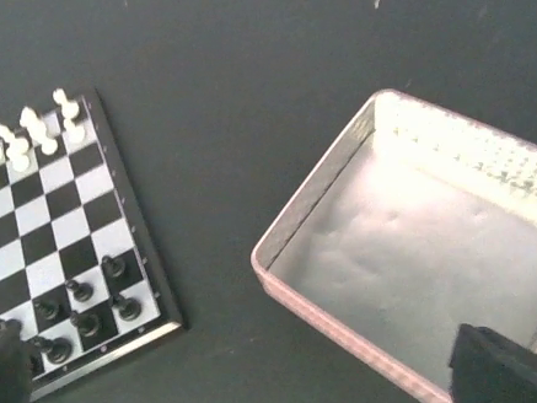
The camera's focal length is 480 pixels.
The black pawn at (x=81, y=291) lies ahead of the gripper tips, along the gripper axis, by 0.229 meters.
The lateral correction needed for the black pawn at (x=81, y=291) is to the left.
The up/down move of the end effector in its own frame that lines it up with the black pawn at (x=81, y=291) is 0.166 meters down.
